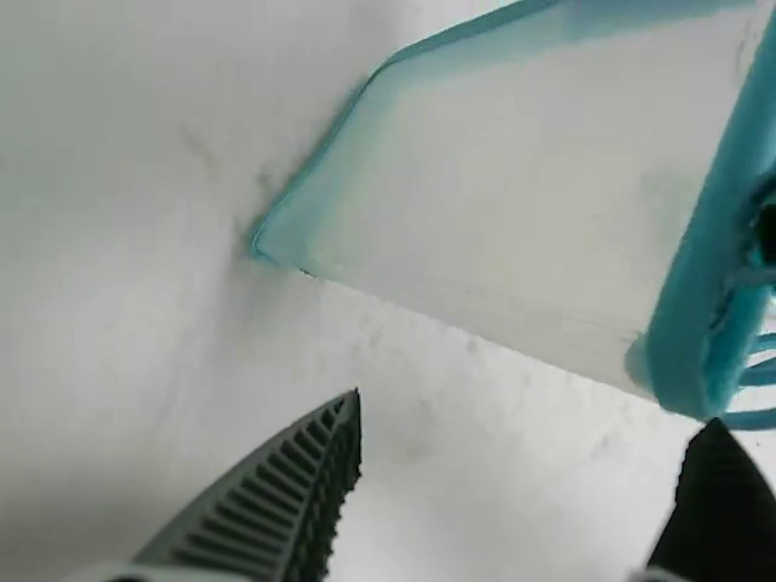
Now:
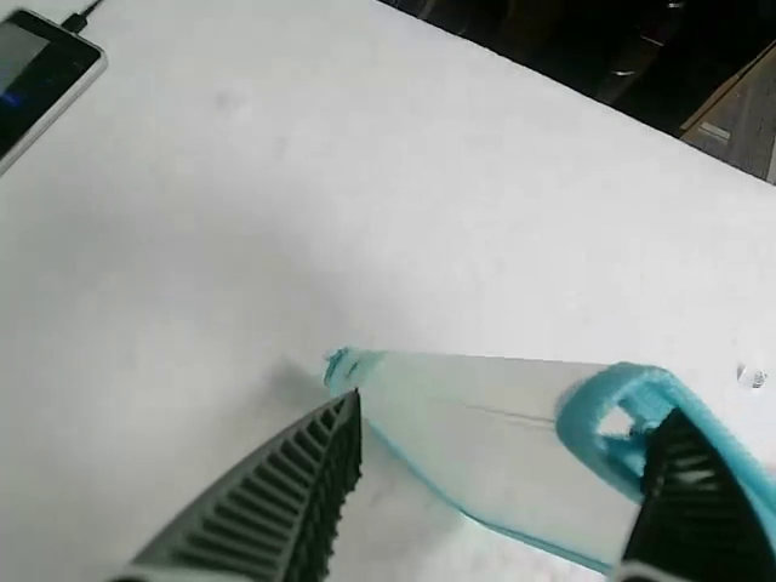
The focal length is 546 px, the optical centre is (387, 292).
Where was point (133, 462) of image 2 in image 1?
[33, 276]
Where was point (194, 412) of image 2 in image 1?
[89, 212]
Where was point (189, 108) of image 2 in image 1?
out of view
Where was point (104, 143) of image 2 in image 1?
out of view
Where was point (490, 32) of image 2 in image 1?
out of view
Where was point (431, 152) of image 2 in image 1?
out of view
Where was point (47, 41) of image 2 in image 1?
out of view
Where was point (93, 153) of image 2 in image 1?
out of view
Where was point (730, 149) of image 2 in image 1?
out of view
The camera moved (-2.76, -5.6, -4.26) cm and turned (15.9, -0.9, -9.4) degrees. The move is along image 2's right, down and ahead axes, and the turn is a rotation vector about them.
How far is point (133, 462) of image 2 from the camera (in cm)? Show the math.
Match in image 1: (33, 276)
Lens distortion: small
Without the rotation = (33, 276) rotated by (-15.9, 0.9, 9.4) degrees = (34, 371)
Parallax in x = 34 - 133 = -99 px
Pixels from centre = 34 - 387 = -353 px
Depth = (focal length · move right - pixels from centre · move ahead) / parallax = (546 · (-2.76) - (-353) · (-4.26)) / (-99) = (-1506.96 - 1503.78) / (-99) = -3010.74 / (-99) = 30.4 cm
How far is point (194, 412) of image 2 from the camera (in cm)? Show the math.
Match in image 1: (89, 212)
Lens distortion: small
Without the rotation = (89, 212) rotated by (-15.9, 0.9, 9.4) degrees = (108, 318)
Parallax in y = 318 - 412 = -94 px
Pixels from centre = 318 - 292 = 26 px
Depth = (focal length · move down - pixels from centre · move ahead) / parallax = (546 · (-5.6) - 26 · (-4.26)) / (-94) = (-3057.6 - (-110.76)) / (-94) = -2946.84 / (-94) = 31.3 cm
